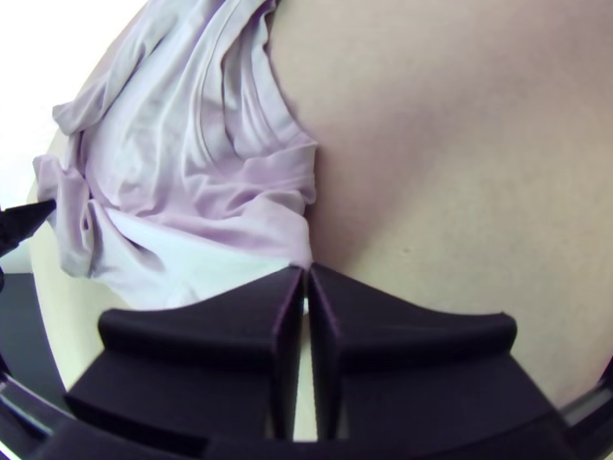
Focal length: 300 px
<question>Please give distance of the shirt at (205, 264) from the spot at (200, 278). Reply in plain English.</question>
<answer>Estimated: 1.6 centimetres.</answer>
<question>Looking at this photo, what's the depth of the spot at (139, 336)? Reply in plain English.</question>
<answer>Approximately 3.9 centimetres.</answer>
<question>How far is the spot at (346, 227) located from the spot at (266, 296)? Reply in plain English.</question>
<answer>Estimated: 12.6 centimetres.</answer>
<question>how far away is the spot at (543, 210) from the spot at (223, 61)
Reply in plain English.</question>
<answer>Looks like 24.9 centimetres.</answer>
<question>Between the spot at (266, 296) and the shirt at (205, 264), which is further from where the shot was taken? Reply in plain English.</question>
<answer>The shirt at (205, 264) is deeper.</answer>
